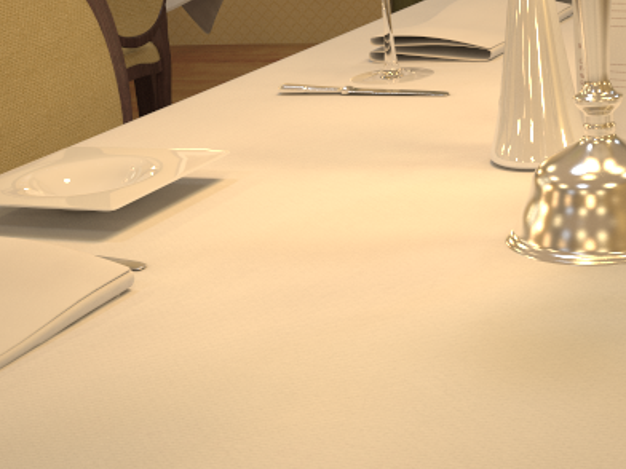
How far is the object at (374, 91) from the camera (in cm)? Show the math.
Endpoints: (280, 89), (447, 93)
True size ≈ 16.2 cm
Size in the image = √((447 − 280)² + (93 − 89)²) = 167 px
Focal length ≈ 1420 px
Distance = focal length × true size / size in the image = 1420 × 16.2 / 167 = 137.7 cm
